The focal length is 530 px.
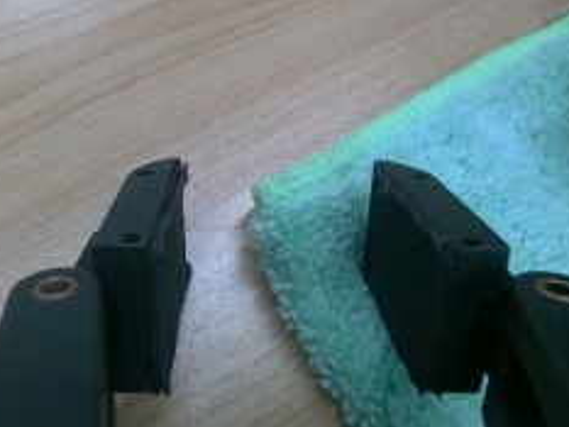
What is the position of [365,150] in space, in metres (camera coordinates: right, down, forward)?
(0.016, -0.013, 0.107)

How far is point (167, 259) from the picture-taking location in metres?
0.080

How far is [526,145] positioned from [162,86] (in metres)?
0.083

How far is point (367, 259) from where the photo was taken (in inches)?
3.83

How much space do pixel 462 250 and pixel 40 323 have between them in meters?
0.053

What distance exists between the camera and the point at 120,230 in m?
0.074

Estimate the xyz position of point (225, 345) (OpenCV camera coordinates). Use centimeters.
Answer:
(-1.2, 2.6, 10.4)

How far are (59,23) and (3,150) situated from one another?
38 millimetres

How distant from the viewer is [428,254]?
7.4 cm

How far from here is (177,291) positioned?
0.087 metres

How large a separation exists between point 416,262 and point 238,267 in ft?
0.143

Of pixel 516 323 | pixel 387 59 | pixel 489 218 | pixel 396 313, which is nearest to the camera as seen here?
pixel 516 323

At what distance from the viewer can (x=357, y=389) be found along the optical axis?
0.300 feet

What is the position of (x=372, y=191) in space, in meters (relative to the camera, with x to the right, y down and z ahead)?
(0.015, -0.004, 0.096)

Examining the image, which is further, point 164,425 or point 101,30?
point 101,30

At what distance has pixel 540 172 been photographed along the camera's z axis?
4.56 inches

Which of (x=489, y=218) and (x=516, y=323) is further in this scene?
(x=489, y=218)

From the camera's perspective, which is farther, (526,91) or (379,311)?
(526,91)

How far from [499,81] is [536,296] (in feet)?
0.232

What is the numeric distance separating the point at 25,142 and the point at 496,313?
9.8 cm

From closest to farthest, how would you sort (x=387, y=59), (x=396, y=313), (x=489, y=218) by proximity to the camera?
(x=396, y=313)
(x=489, y=218)
(x=387, y=59)

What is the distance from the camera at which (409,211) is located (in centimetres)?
8.1

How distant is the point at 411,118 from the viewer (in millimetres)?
112
